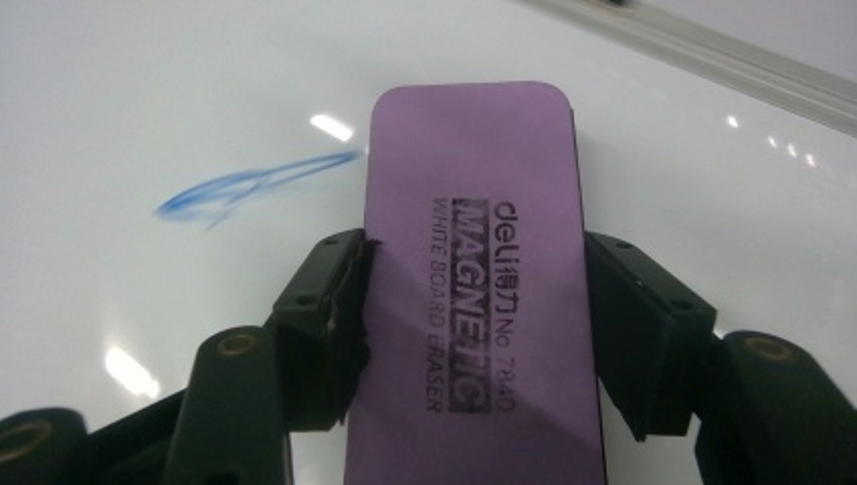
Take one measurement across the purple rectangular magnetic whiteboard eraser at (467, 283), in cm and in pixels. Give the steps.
Real size ≈ 4.1 cm
Opposite edges: (370, 283), (585, 283)
Size in pixels = 585 − 370 = 215 px
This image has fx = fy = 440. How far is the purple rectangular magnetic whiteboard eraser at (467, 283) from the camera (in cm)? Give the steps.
Depth = focal length × real size / size in pixels = 440 × 4.1 / 215 = 8.4 cm
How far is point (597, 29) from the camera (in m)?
0.15
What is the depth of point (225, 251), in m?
0.13
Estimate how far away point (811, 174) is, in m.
0.13
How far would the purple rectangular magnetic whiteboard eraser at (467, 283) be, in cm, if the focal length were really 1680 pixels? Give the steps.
Depth = focal length × real size / size in pixels = 1680 × 4.1 / 215 = 32.0 cm
